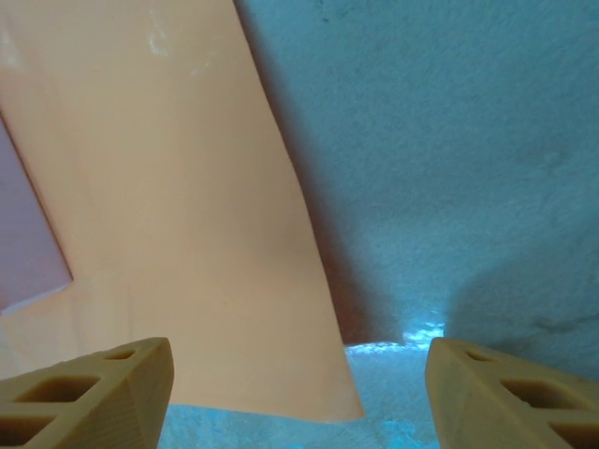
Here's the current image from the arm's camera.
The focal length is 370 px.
<question>What horizontal direction, left or right, takes the paper seen at <187, 206> to the box seen at <28, 234> in this picture?</question>
<answer>left</answer>
<question>Would the gripper's fingertips be past the paper seen at <187, 206> after a 9.3 centimeters push forward? True or false?</question>
<answer>True.</answer>
